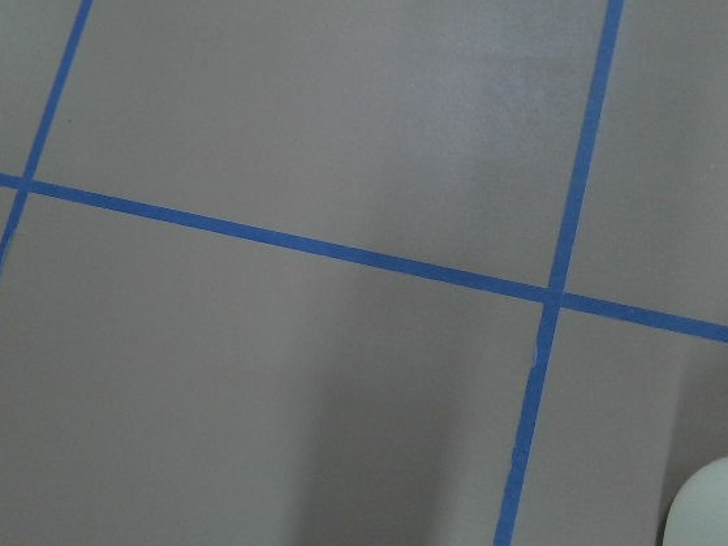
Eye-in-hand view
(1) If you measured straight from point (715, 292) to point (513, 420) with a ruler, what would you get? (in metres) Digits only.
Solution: 0.146
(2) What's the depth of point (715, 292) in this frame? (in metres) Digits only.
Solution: 0.375
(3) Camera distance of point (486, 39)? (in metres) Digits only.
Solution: 0.427
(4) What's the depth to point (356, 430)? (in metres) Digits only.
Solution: 0.391
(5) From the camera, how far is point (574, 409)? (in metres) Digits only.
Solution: 0.374
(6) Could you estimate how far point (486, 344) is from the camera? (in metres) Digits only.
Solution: 0.389
